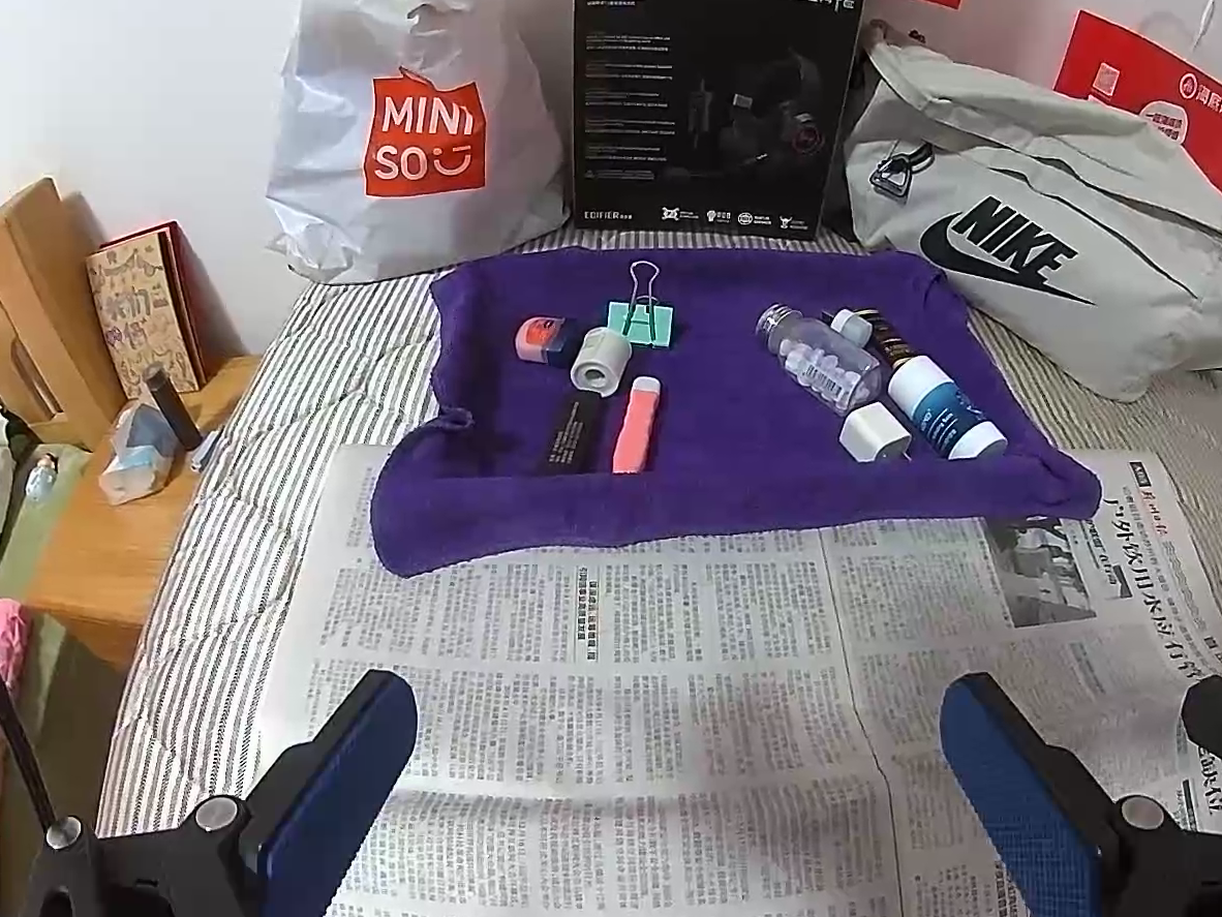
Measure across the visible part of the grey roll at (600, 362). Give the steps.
Physical size ≈ 3.8 cm
Endpoints: (589, 391), (613, 330)
Size in pixels = √((613 - 589)² + (391 - 330)²) = 66 px
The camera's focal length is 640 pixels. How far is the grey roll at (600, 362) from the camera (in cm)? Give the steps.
Distance from the camera = focal length × physical size / size in pixels = 640 × 3.8 / 66 = 36.8 cm
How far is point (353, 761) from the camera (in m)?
0.08
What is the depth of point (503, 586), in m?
0.29
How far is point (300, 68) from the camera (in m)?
0.31
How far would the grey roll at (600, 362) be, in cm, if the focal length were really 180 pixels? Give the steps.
Distance from the camera = focal length × physical size / size in pixels = 180 × 3.8 / 66 = 10.4 cm
